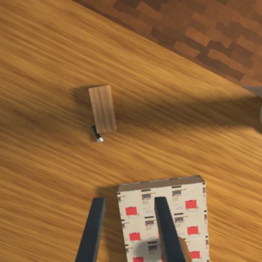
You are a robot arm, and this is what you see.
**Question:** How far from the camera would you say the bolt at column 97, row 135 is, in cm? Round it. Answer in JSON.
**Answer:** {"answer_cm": 36}

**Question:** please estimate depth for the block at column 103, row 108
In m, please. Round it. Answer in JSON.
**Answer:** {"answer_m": 0.34}

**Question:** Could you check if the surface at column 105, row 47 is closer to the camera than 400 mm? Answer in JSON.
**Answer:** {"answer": true}

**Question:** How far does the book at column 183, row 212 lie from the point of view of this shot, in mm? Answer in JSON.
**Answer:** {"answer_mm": 371}

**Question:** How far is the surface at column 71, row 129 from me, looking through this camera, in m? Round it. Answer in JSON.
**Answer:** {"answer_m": 0.37}

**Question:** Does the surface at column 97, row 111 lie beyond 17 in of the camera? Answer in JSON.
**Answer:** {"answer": false}

